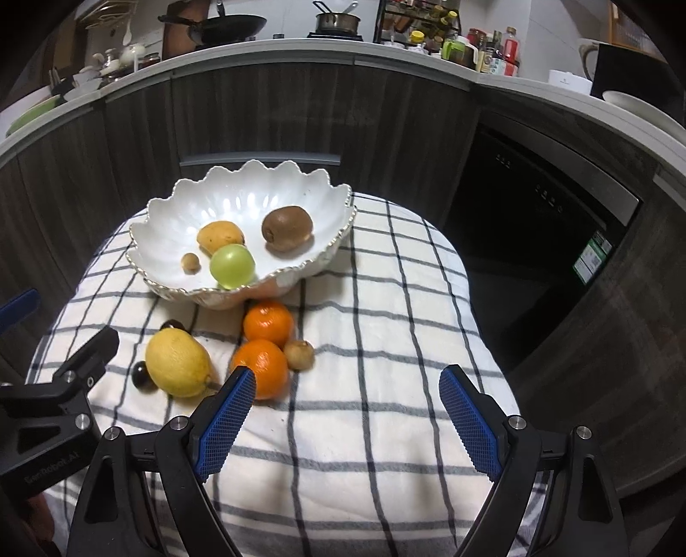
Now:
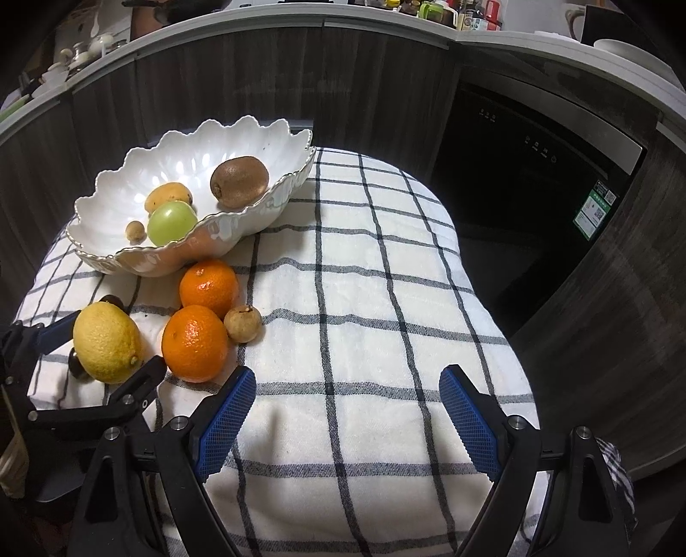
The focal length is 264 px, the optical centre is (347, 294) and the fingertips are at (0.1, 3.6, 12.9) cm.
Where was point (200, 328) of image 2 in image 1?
[269, 359]
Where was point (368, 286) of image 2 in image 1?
[395, 328]
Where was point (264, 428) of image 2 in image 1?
[315, 434]
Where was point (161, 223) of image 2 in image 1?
[224, 264]
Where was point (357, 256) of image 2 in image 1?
[387, 302]
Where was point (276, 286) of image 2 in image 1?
[323, 325]
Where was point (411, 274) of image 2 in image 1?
[429, 319]
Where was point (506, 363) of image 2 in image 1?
[501, 392]
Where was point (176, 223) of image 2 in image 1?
[238, 266]
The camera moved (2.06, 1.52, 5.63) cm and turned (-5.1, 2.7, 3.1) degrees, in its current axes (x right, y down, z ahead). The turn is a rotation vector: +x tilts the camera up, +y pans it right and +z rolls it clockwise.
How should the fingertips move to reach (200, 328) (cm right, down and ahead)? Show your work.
Same point in image 1: (269, 359)
Lens distortion: too large to triangulate
Depth by eye ≈ 13.5 cm
Right of the camera ≈ -8.5 cm
Down from the camera ≈ 2.0 cm
Offset = (right, down, depth) − fingertips = (-8.5, 2.0, 13.5) − (0.1, 3.6, 12.9) = (-8.6, -1.6, 0.6) cm
Between the fingers? no
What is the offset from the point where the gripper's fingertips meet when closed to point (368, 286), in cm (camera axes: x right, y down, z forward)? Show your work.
Same point in image 1: (395, 328)
Lens distortion: small
With the camera's turn undone = (395, 328) rotated by (5.1, -2.7, -3.1) degrees = (383, 302)
Disparity in y = 302 − 286 = 16 px
Pixels from centre = 302 − 294 = 8 px
Depth = (focal length × move down − pixels from centre × move ahead) ÷ disparity = (264 × 1.52 − 8 × 5.63) ÷ 16 = (401.28 − 45.04) ÷ 16 = 356.24 ÷ 16 = 22.3 cm
Right of the camera = (x − centre x) × depth ÷ focal length = (368 − 347) × 22.3 ÷ 264 = 1.8 cm
Down from the camera = (y − centre y) × depth ÷ focal length = (286 − 294) × 22.3 ÷ 264 = -0.7 cm
Offset = (right, down, depth) − fingertips = (1.8, -0.7, 22.3) − (0.1, 3.6, 12.9) = (1.7, -4.3, 9.4) cm
Between the fingers? no
